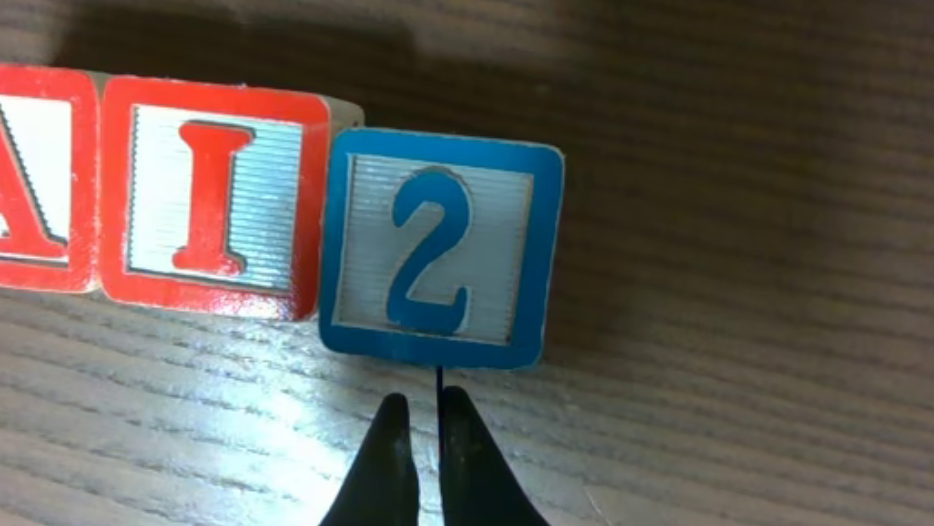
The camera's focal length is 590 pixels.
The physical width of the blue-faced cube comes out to 3.0 centimetres.
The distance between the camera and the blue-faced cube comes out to 7.6 centimetres.
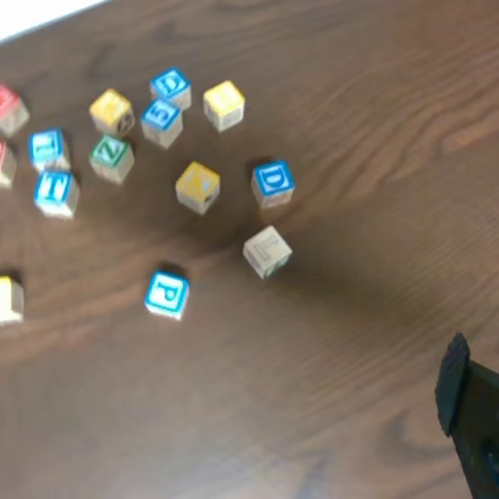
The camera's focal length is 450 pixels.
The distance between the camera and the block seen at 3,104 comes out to 44.0 centimetres.
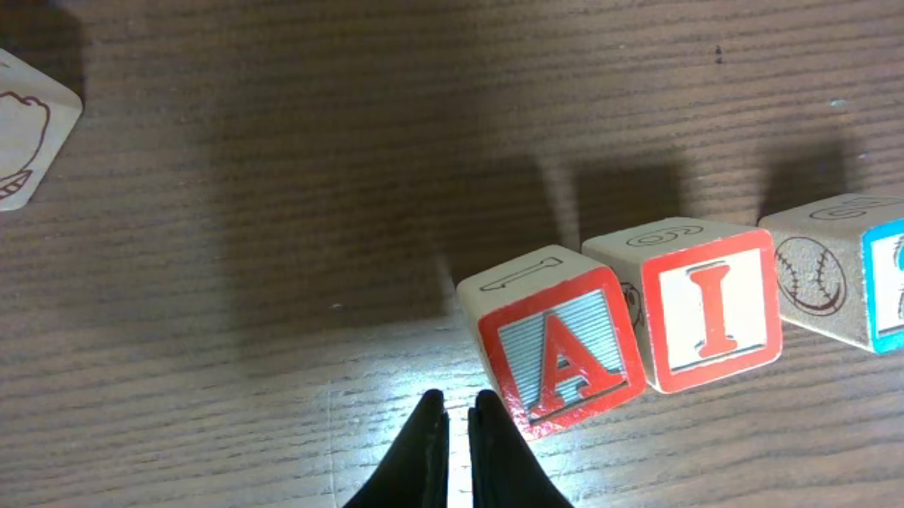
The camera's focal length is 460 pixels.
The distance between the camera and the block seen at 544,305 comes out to 8.9 centimetres.
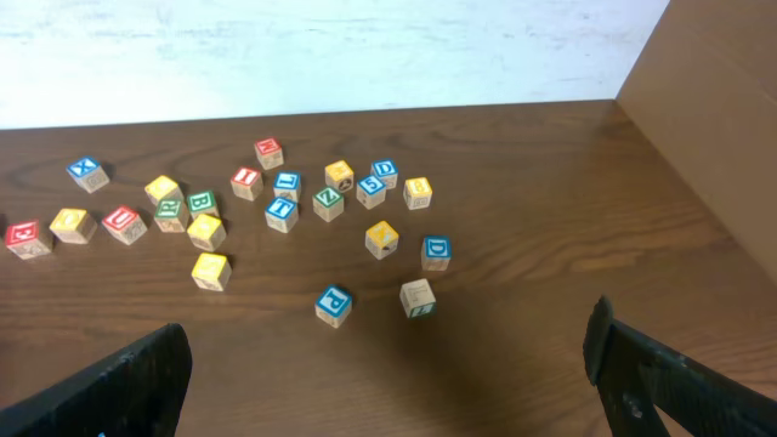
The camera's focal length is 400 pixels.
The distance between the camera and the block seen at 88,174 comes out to 50.4 centimetres.
